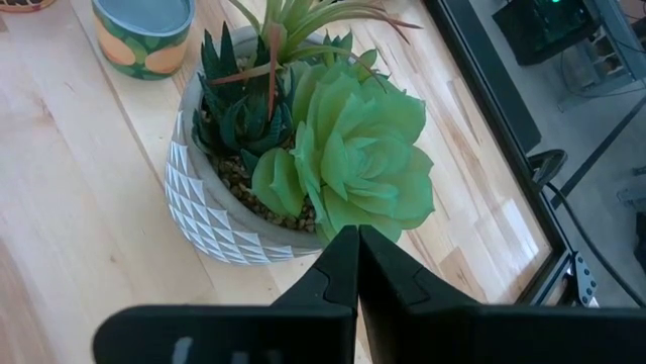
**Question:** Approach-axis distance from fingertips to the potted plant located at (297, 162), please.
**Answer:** 2.9 centimetres

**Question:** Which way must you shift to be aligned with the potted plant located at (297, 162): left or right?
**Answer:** Left

